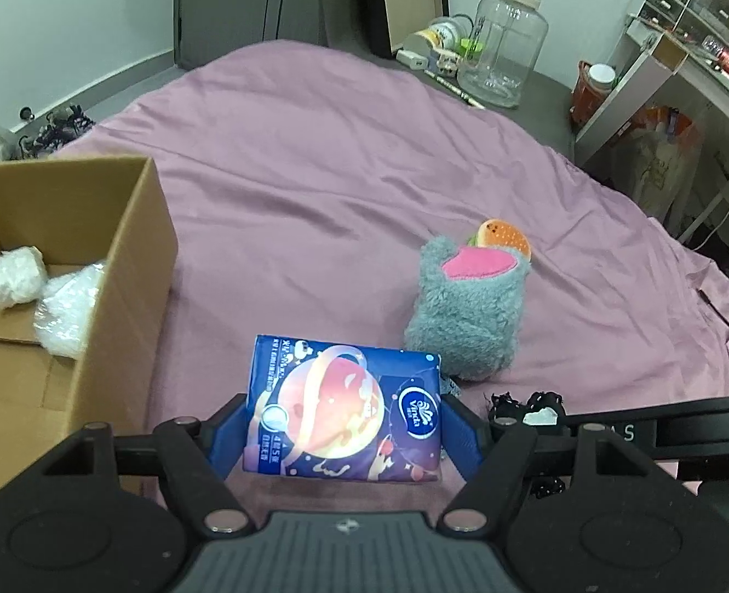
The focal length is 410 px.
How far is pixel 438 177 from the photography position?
0.38 meters

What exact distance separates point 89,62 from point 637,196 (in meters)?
1.63

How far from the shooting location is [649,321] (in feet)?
1.05

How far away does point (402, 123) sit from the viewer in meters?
0.42

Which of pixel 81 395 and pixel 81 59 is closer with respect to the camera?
pixel 81 395

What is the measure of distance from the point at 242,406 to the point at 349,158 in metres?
0.29

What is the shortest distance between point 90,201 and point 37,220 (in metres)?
0.05

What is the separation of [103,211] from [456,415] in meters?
0.23

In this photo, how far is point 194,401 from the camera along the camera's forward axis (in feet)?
0.71

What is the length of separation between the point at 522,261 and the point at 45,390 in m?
0.30

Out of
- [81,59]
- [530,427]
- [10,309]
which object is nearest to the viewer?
[530,427]

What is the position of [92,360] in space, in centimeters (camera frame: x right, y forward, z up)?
(-10.4, 13.0, -2.4)

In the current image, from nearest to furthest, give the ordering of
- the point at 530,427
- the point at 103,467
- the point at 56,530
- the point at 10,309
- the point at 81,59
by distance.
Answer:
the point at 56,530 → the point at 103,467 → the point at 530,427 → the point at 10,309 → the point at 81,59

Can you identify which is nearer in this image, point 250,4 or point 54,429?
point 54,429

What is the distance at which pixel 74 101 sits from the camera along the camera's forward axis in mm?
993

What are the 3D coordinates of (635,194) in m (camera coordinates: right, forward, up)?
(0.580, 0.713, 0.220)

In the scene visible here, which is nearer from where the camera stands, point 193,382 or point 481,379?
point 193,382

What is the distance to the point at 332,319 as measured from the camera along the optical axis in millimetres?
266

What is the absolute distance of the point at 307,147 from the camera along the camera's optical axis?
0.36 m

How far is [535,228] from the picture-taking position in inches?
14.48

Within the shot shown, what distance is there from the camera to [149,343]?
197 millimetres

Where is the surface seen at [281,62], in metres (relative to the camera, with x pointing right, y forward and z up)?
(-0.105, 0.461, 0.306)

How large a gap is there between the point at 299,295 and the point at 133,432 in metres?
0.14
